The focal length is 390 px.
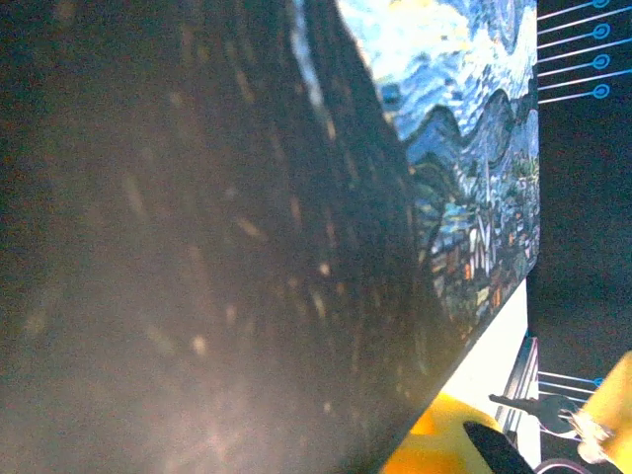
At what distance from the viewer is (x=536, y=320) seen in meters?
0.62

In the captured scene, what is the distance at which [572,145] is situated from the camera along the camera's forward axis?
538 millimetres

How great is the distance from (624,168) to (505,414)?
0.36 m

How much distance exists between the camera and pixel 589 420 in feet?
0.43

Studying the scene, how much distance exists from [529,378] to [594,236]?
0.751 feet

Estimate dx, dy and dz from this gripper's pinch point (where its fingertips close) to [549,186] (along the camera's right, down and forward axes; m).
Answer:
(0.346, -0.109, 0.473)

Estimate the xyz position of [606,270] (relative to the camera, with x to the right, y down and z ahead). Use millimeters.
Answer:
(418, 48, 547)

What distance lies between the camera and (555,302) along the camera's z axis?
1.954ft

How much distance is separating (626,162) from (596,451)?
52.8cm

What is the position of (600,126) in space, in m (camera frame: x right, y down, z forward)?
(0.386, -0.148, 0.514)

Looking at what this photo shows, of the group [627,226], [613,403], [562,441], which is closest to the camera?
[613,403]

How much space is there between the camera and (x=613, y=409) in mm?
126

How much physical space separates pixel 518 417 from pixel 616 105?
1.406ft

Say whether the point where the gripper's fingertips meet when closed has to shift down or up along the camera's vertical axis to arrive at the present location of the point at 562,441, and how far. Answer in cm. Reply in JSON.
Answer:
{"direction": "down", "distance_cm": 30.7}

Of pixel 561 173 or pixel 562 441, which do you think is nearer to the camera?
pixel 561 173

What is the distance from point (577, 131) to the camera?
0.53 meters

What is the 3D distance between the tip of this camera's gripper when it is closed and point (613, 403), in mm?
108

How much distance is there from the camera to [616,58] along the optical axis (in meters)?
0.49

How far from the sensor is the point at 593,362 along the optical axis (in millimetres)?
583

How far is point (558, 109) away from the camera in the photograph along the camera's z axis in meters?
0.54

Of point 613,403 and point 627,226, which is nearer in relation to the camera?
point 613,403

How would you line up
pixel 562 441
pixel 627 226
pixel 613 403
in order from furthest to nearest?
pixel 562 441
pixel 627 226
pixel 613 403

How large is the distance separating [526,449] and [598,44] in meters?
0.57

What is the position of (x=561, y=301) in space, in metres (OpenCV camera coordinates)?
(0.381, 0.101, 0.591)

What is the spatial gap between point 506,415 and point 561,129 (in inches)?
15.51
